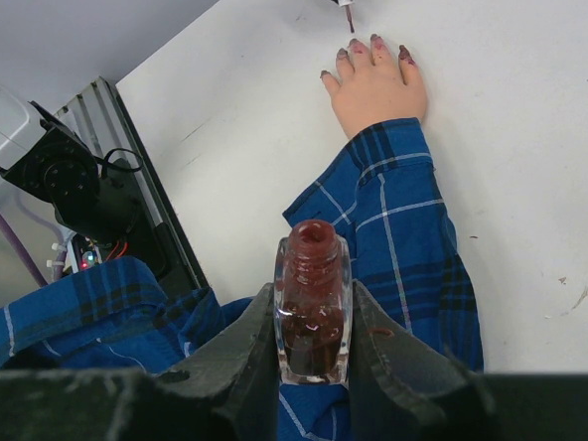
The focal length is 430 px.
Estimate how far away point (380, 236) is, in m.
0.311
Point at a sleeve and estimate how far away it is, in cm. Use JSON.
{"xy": [373, 195], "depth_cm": 32.4}
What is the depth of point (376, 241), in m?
0.311
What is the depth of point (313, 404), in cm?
26.0
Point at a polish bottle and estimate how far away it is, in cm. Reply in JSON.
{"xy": [312, 287], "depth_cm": 11.4}
